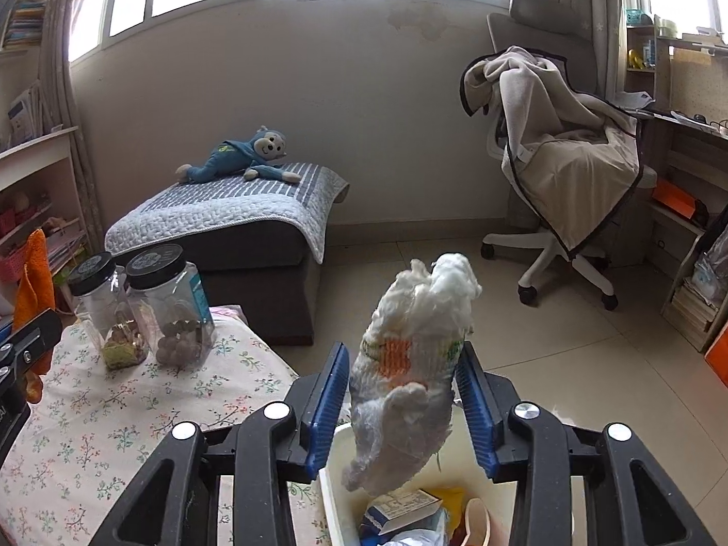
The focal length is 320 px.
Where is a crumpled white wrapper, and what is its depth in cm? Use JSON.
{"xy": [412, 370], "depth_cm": 9.8}
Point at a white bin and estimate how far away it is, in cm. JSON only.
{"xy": [337, 514], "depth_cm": 23.4}
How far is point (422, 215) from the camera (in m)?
1.333
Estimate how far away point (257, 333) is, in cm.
74.2
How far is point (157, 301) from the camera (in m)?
0.309
